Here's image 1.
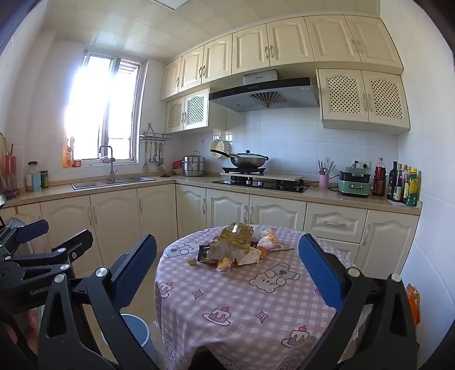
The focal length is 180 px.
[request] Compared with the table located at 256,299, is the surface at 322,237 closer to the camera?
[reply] No.
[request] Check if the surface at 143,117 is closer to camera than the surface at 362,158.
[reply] No.
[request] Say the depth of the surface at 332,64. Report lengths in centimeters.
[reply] 90.5
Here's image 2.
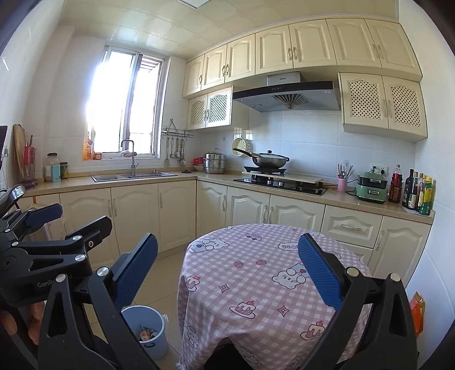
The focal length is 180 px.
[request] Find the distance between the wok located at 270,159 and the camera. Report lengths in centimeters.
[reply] 145.9
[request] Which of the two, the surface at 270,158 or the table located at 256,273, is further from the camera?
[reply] surface at 270,158
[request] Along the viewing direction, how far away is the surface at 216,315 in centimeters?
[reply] 27.0
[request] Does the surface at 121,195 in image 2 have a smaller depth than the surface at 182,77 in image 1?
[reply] Yes.
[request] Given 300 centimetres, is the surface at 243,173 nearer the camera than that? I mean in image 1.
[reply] Yes.
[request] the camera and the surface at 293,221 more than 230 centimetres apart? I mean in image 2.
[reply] No.
